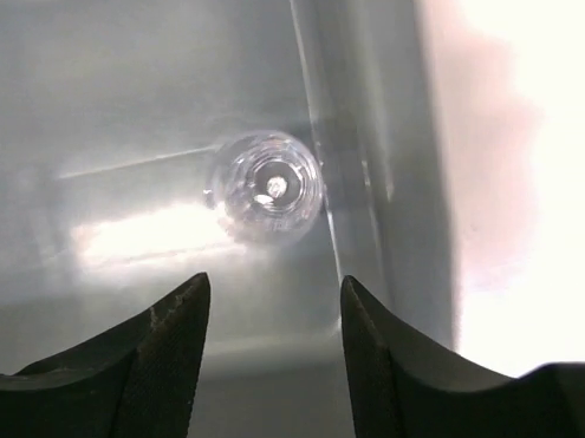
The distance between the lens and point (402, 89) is 32.4 cm.
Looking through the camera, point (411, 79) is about 32.2 cm away.
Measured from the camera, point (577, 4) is 30.6 cm away.
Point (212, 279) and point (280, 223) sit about 6.7 cm from each other.
